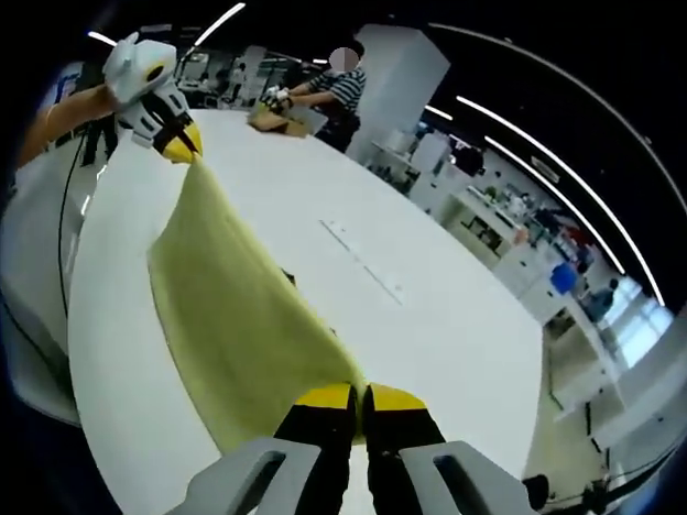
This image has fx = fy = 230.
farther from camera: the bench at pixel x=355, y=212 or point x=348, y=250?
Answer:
The bench at pixel x=355, y=212.
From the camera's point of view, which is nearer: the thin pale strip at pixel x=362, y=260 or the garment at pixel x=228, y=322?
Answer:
The garment.
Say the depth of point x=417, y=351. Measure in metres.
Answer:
0.359 m.
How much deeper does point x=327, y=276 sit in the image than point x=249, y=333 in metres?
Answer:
0.272 m.
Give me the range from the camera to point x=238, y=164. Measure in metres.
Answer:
0.655 m.
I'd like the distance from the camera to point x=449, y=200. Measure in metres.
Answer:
2.194 m.
